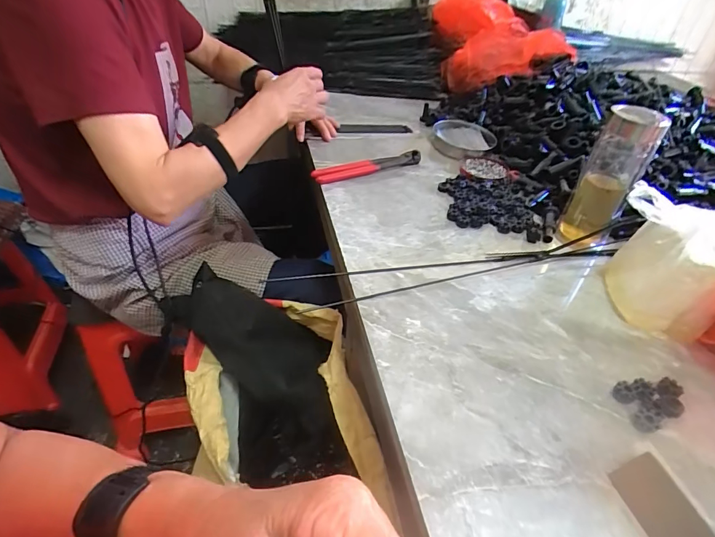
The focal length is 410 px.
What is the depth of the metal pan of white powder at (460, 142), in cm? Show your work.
Opposite edges: (432, 130), (496, 146)
Physical size parallel to the image plane ≈ 12.4 cm
Size in the image = √((496 - 432)² + (146 - 130)²) = 66 px
Distance from the camera = focal length · physical size / size in the image = 410 · 12.4 / 66 = 77.0 cm
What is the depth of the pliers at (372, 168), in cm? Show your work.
Opposite edges: (312, 178), (420, 156)
Physical size parallel to the image plane ≈ 18.3 cm
Size in the image = √((420 - 312)² + (178 - 156)²) = 110 px
Distance from the camera = focal length · physical size / size in the image = 410 · 18.3 / 110 = 68.2 cm
